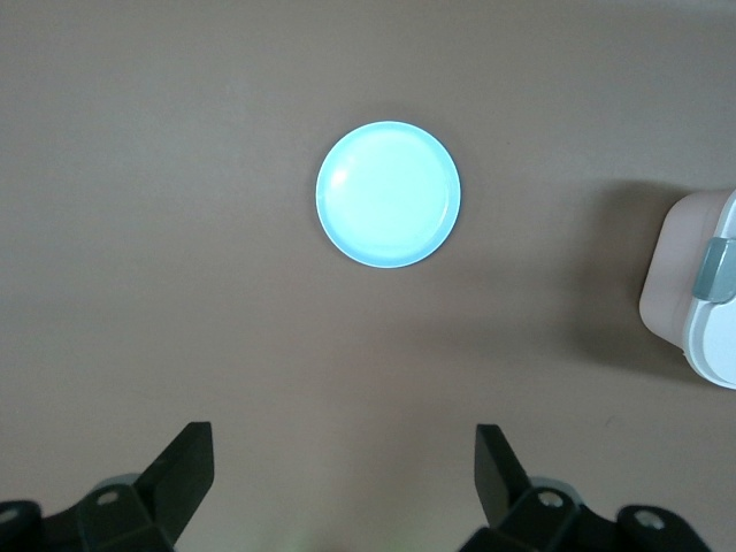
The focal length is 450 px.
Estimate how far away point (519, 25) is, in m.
0.556
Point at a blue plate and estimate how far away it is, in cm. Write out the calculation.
Pixel: (386, 181)
Endpoints: (388, 122), (388, 267)
Span in pixels = 267 - 122 = 145 px
Actual span: about 18.5 cm
Depth = focal length * actual span / span in pixels = 450 * 18.5 / 145 = 57.4 cm
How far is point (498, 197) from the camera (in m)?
0.591
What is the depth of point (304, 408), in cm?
64.1
